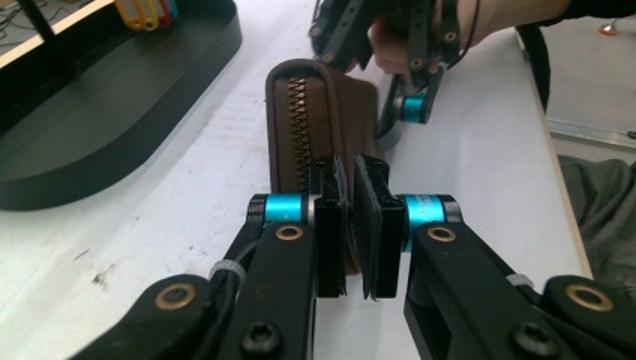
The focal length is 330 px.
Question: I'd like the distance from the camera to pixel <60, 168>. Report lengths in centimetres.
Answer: about 19.7 centimetres

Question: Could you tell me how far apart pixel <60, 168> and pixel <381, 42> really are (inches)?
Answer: about 8.8 inches

